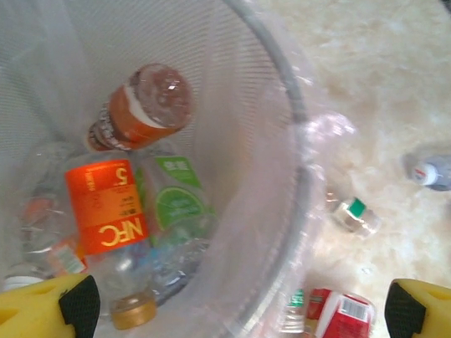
What's the left-right separation from the fingertips to the brown-banded bottle located at (x=140, y=107)?
1) right by 8.0 centimeters
2) left by 8.0 centimeters
2
What's the left-right separation from the fingertips to the green-labelled bottle located at (x=174, y=199)?
1) left by 6.3 centimeters
2) right by 6.3 centimeters
1
What's the left-right separation from the fingertips to the orange-sleeved bottle located at (x=107, y=207)?
1) right by 11.9 centimeters
2) left by 11.9 centimeters
2
What's the left-right separation from the fingertips to the bin located at (x=291, y=94)?
1) right by 2.6 centimeters
2) left by 2.6 centimeters
1
Estimate the camera's range to the brown-banded bottle located at (x=140, y=107).
1) 25.8 centimeters
2) 54.9 centimeters
1
9 centimeters forward along the gripper axis — would that still leave it short of the orange-sleeved bottle located at (x=107, y=207)?
1) No
2) Yes
2
